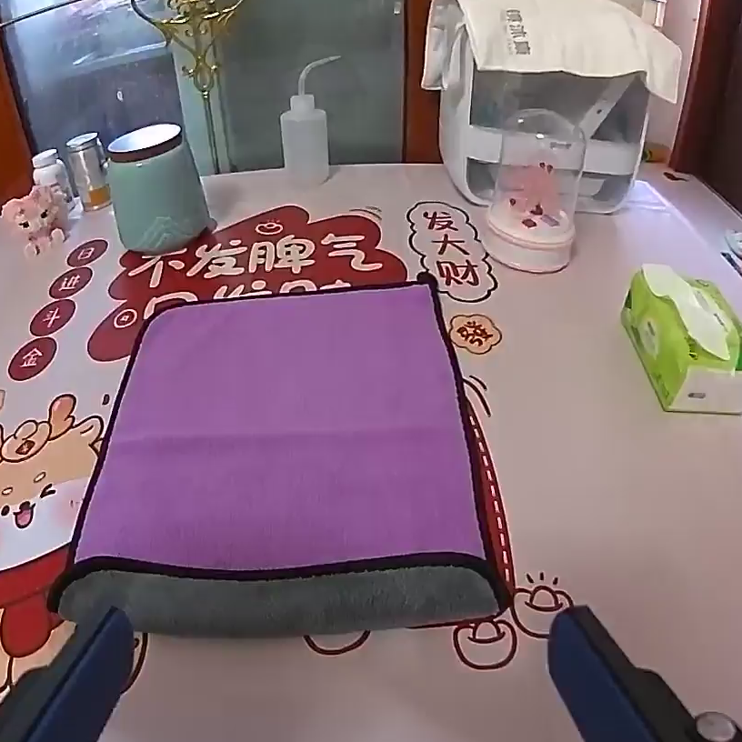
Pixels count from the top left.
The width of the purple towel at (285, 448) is 29.8 centimetres.
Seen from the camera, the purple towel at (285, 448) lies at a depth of 41.7 centimetres.
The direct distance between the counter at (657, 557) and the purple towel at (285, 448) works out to 28.9 centimetres.
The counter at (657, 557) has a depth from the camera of 34.9 centimetres.
